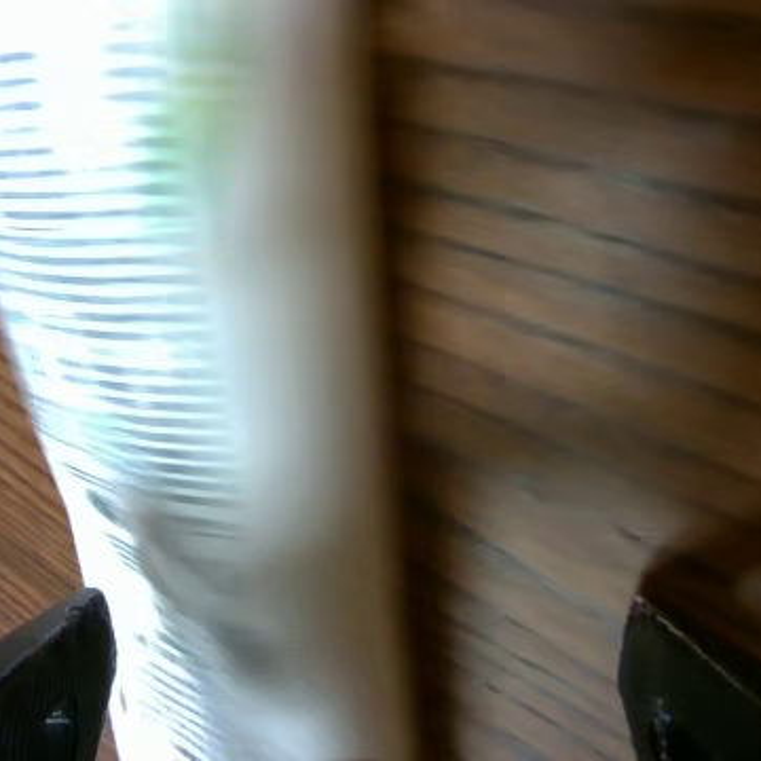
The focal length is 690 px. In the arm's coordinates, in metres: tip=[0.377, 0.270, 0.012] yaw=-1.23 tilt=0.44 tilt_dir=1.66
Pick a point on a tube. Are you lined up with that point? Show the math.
Tube: at (142, 125)
Spot straight below the gripper: (415, 555)
Error right in the picture ≈ -0.040 m
Error up in the picture ≈ 0.066 m
Picture right, in the arm's axes = (cos(yaw), sin(yaw)) = (cos(-1.23), sin(-1.23)) = (0.334, -0.942)
Picture up, in the arm's axes = (-sin(yaw), cos(yaw)) = (0.942, 0.334)
Move = error right * picture right + error up * picture up = -0.040 * (0.334, -0.942) + 0.066 * (0.942, 0.334) = (0.049, 0.060) m
Goal = tip + move = (0.377, 0.270) + (0.049, 0.060) = (0.426, 0.330) m
Distance to move = sqrt(0.049^2 + 0.060^2) = 0.077 m
Lined up (within 0.02 m)? 0.077 >= 0.02, so no
